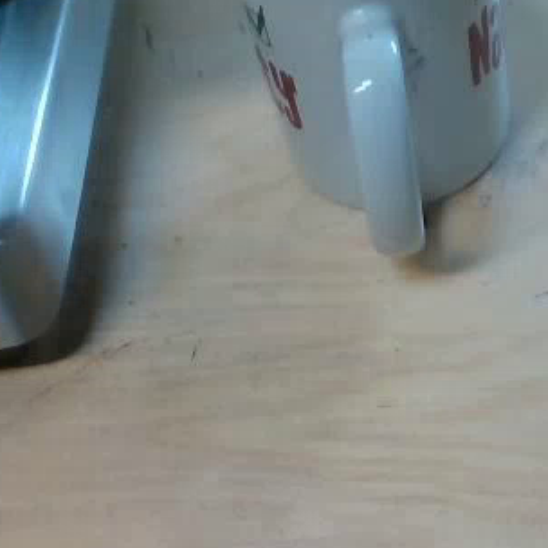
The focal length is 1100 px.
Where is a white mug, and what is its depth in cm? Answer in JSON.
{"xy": [384, 62], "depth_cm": 30.3}
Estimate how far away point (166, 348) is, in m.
0.36
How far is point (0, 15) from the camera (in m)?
0.39
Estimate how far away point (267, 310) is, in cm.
36.3
